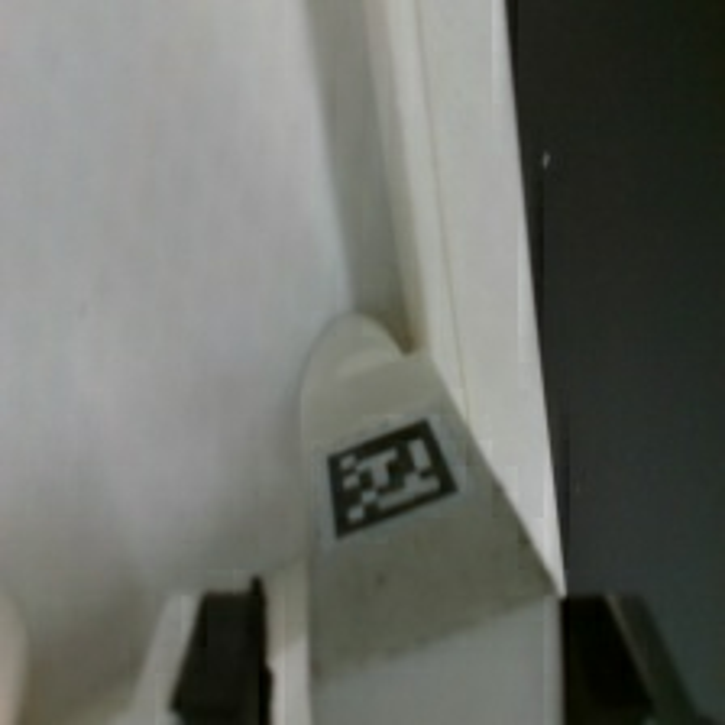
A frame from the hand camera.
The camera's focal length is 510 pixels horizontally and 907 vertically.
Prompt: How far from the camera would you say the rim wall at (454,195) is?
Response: 4.9 inches

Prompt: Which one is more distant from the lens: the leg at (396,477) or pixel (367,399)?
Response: pixel (367,399)

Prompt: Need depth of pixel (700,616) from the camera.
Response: 7.5 inches

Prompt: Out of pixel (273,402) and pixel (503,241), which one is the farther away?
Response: pixel (273,402)

